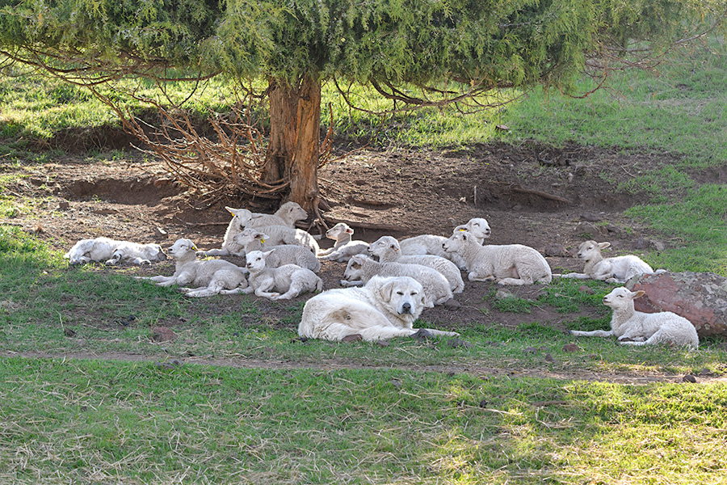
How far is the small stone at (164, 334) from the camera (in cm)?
1341.4
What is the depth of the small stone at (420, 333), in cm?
1355.9
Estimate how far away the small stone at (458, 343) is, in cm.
1312.9
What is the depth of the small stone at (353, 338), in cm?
1324.2
